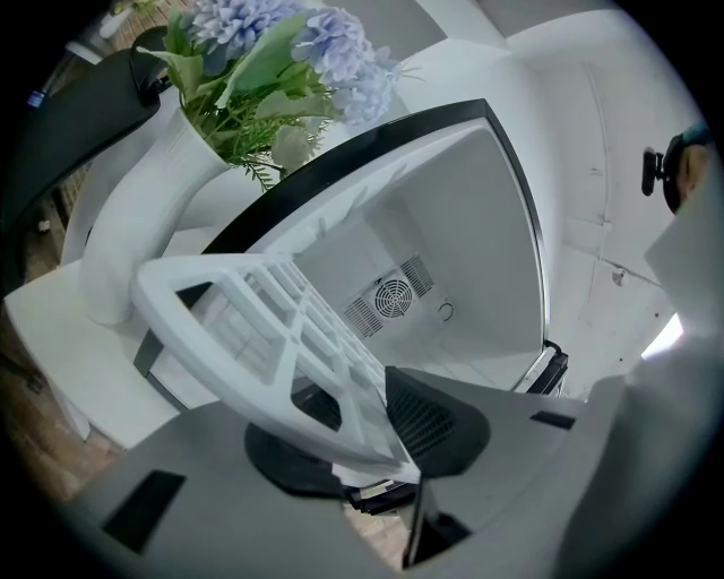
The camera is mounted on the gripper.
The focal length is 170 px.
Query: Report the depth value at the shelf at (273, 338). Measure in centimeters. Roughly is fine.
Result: 6
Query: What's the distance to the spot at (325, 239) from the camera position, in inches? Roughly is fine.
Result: 12
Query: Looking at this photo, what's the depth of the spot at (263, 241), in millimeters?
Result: 91
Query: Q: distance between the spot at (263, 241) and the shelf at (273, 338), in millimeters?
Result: 60
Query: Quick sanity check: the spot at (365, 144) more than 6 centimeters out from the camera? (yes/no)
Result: yes
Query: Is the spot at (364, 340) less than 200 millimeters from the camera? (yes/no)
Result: no
